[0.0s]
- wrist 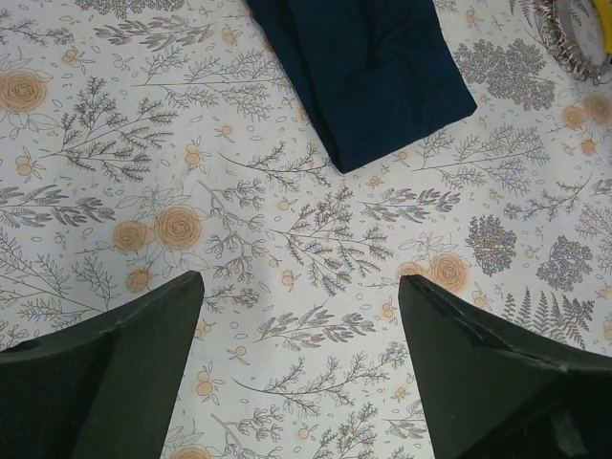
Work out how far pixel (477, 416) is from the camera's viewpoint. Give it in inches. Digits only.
3.3
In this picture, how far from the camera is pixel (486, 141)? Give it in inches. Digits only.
15.7
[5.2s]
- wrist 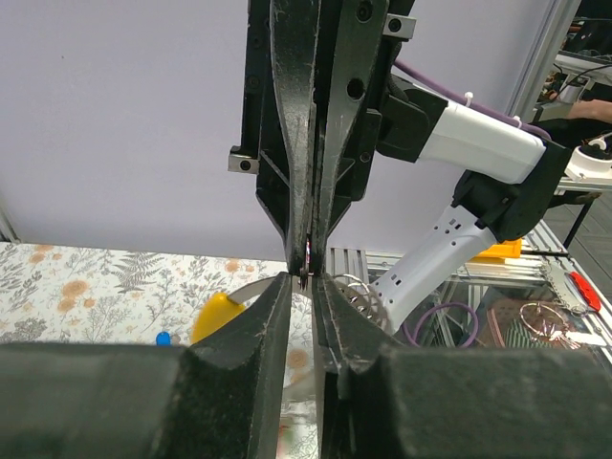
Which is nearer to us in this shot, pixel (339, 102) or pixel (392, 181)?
pixel (339, 102)
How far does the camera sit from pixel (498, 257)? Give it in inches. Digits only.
33.2
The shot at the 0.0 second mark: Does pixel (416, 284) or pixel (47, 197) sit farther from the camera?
pixel (47, 197)
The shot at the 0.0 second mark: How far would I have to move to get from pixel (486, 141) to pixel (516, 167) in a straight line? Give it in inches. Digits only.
1.7
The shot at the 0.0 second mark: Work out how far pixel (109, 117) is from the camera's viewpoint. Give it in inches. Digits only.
13.0
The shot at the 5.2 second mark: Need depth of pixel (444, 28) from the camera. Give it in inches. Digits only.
22.4
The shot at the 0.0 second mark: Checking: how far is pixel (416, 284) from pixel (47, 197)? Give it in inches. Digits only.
12.5
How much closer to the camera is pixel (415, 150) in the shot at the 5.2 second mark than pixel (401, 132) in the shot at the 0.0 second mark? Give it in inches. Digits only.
2.1
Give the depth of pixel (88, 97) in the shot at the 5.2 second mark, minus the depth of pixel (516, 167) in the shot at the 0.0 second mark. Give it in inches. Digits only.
9.9
